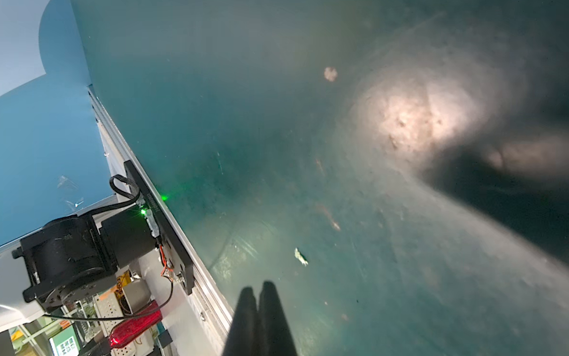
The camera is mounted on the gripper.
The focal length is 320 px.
Which of these two is further from the camera: point [151, 160], point [171, 95]?
Point [151, 160], by depth.
Which of these two is further from the camera: point [110, 272], point [559, 212]?
Point [110, 272], by depth.
Which of these two is further from the camera: point [566, 125], point [305, 184]?
Point [305, 184], by depth.
Can you tell how far point [441, 148] is from the camera?
The camera is 95 mm from point [441, 148].
what's the real distance point [171, 95] to point [566, 125]
My estimate is 231 mm.
